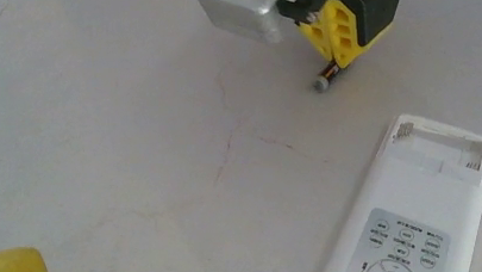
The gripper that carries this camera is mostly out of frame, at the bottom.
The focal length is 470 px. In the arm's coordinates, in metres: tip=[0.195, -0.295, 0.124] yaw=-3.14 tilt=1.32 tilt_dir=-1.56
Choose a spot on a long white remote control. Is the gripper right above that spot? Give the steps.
Long white remote control: pixel (404, 264)
Going straight down, the gripper lands: below the picture
Error right in the picture: about 0.047 m
Error up in the picture: about 0.054 m
Picture right, in the arm's axes = (cos(yaw), sin(yaw)) = (cos(-3.14), sin(-3.14)) = (-1.000, -0.002)
Picture up, in the arm's axes = (-sin(yaw), cos(yaw)) = (0.002, -1.000)
Move = error right * picture right + error up * picture up = 0.047 * (-1.000, -0.002) + 0.054 * (0.002, -1.000) = (-0.047, -0.054) m
Goal = tip + move = (0.195, -0.295) + (-0.047, -0.054) = (0.148, -0.349) m
Length of the move = sqrt((-0.047)^2 + (-0.054)^2) = 0.072 m
Lined up (within 0.02 m)? 0.072 >= 0.02, so no
